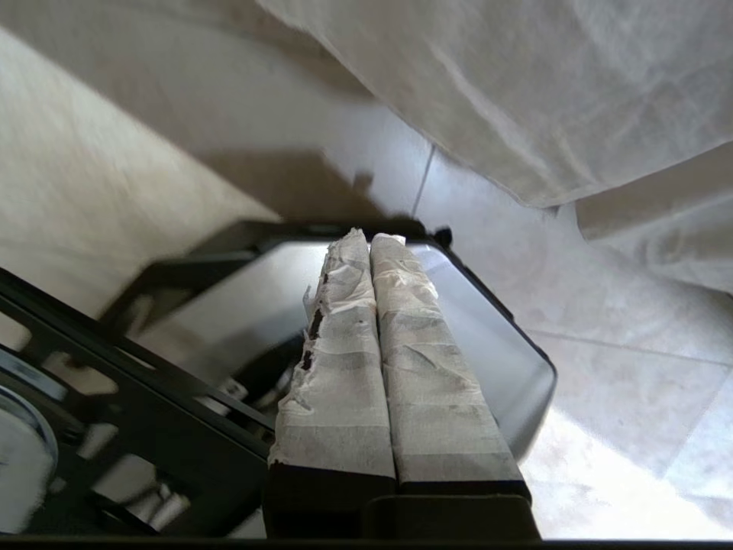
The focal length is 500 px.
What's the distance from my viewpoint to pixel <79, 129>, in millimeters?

600 millimeters

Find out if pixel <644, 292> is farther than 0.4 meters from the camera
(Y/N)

Y

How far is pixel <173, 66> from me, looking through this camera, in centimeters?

59.4 centimeters

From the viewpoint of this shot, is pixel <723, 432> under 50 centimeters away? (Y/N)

N

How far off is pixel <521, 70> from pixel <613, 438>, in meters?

0.900 meters

